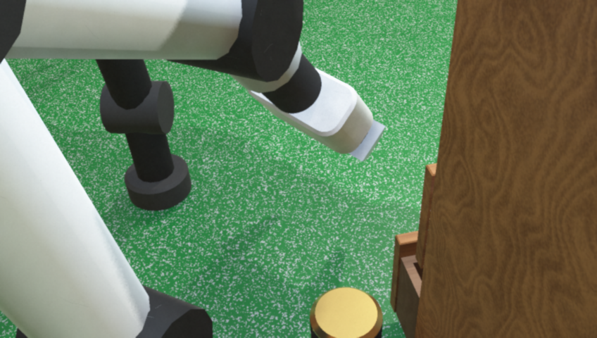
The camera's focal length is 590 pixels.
depth reading for the point at [54, 97] = 37 inches
camera depth of the point at [360, 133] = 22 inches
the point at [517, 165] distance from viewpoint = 9 inches
